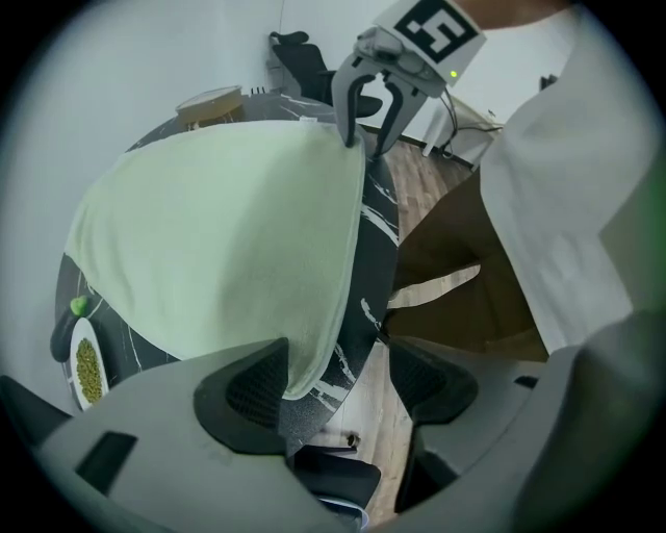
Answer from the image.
What is the depth value of the point at column 359, row 136?
(1) 18.7 centimetres
(2) 11.4 centimetres
(3) 30.7 centimetres
(1)

How far is the point at column 375, row 355 from me, looking through this camera?
(1) 72.7 centimetres
(2) 133.2 centimetres
(1)

Which one is more distant from the lens: the point at column 372, row 248 or the point at column 256, row 325?
(1) the point at column 256, row 325
(2) the point at column 372, row 248
(2)

Please compare the point at column 461, row 272 and the point at column 434, row 203 and say which is nearer to the camera.
(1) the point at column 461, row 272
(2) the point at column 434, row 203
(1)

what is distance between the point at column 256, row 325 and the point at column 359, row 136
(1) 26.3 centimetres
(2) 14.0 centimetres
(1)

